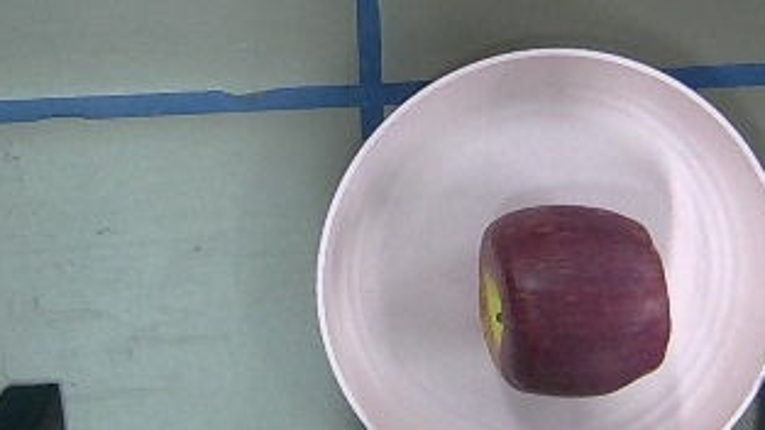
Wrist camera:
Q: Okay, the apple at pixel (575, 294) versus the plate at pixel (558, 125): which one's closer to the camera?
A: apple
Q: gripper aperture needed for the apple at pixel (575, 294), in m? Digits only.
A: 0.073
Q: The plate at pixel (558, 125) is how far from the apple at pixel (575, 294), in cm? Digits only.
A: 9.3
